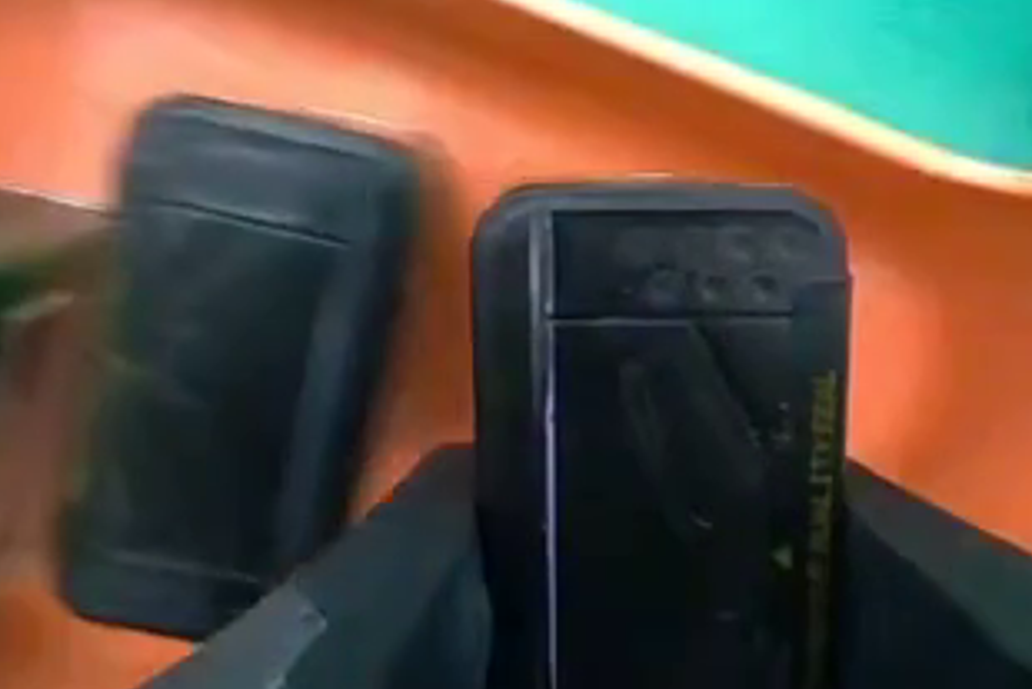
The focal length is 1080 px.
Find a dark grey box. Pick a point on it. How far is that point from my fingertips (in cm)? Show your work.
Where the fingertips would meet: pixel (642, 492), depth ≈ 10.9 cm
Dark grey box: pixel (664, 371), depth ≈ 8.6 cm
Ahead = object depth − fingertip depth = 8.6 − 10.9 = -2.3 cm
Right of the fingertips ≈ 0.0 cm
Down from the fingertips ≈ -1.3 cm
Distance = √(ahead² + right² + down²) = √((-2.3)² + 0.0² + (-1.3)²) = 2.6 cm
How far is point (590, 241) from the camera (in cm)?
8.5
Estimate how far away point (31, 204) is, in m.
0.18
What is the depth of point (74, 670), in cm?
19.0
